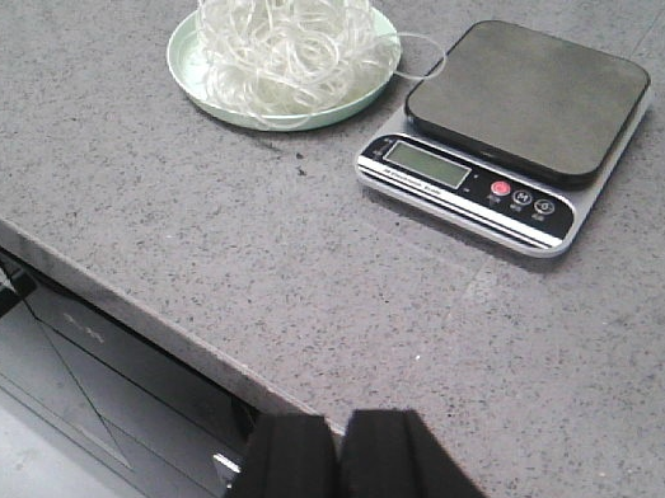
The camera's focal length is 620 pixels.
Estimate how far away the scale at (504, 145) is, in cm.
41.1
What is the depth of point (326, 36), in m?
0.44
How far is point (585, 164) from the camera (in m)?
0.39
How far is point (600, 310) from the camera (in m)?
0.37
